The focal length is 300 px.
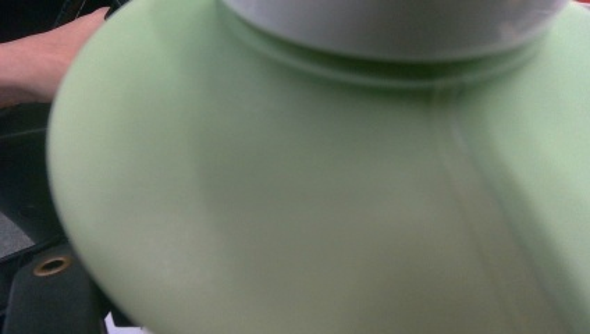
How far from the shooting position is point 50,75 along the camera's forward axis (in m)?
0.228
